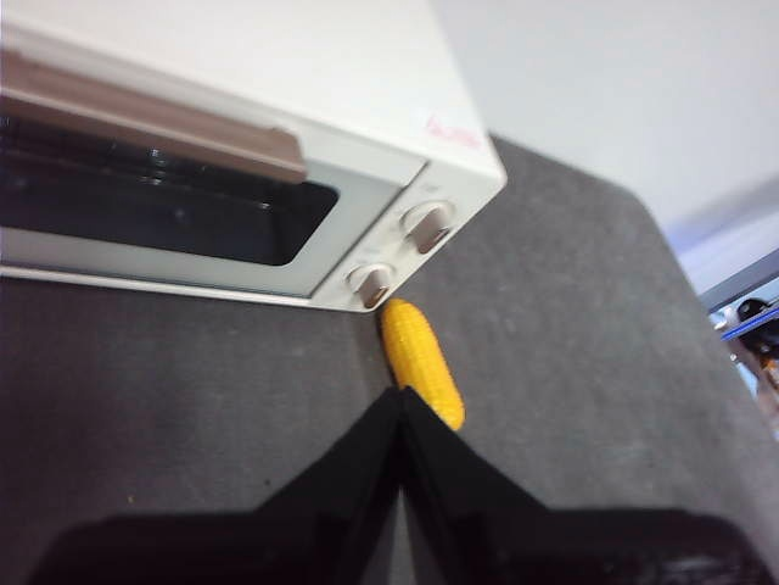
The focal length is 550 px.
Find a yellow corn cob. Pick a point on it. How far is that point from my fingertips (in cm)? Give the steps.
Where the fingertips would meet: pixel (403, 426), depth ~ 12.3 cm
Yellow corn cob: pixel (412, 347), depth ~ 47.0 cm
Ahead = object depth - fingertip depth = 47.0 - 12.3 = 34.7 cm
Right of the fingertips ~ 1.0 cm
Down from the fingertips ~ 1.7 cm
Straight-line distance = sqrt(ahead**2 + right**2 + down**2) = sqrt(34.7**2 + 1.0**2 + 1.7**2) = 34.8 cm
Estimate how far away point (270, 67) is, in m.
0.269
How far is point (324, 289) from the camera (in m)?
0.422
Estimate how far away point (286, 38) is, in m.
0.292
